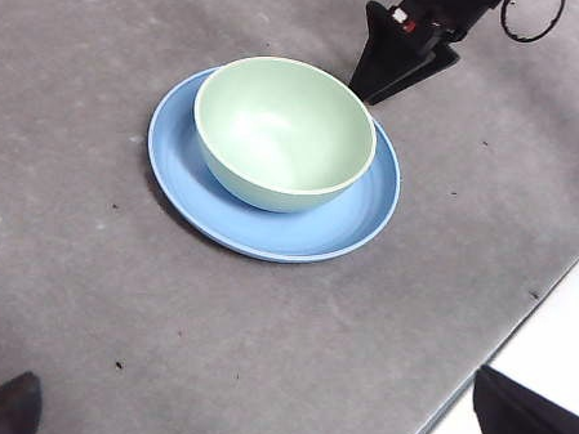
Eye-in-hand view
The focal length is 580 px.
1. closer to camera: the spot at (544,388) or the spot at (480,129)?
the spot at (544,388)
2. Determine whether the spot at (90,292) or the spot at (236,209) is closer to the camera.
the spot at (90,292)
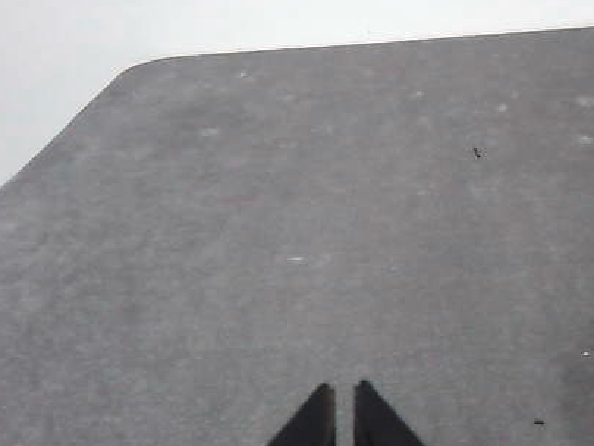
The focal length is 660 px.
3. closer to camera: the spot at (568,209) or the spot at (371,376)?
the spot at (371,376)
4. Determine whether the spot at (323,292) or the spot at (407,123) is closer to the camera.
the spot at (323,292)
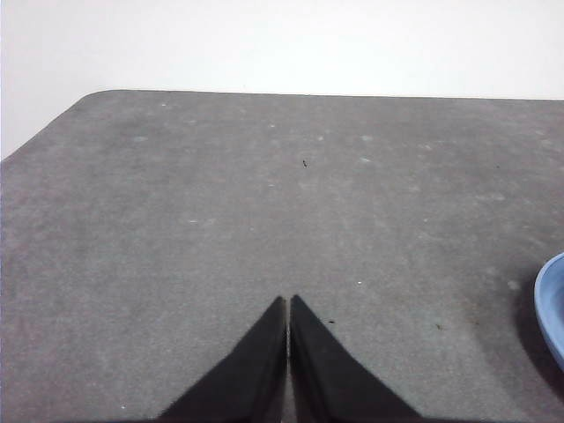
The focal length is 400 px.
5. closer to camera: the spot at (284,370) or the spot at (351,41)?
the spot at (284,370)
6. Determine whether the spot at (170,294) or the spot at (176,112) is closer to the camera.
the spot at (170,294)
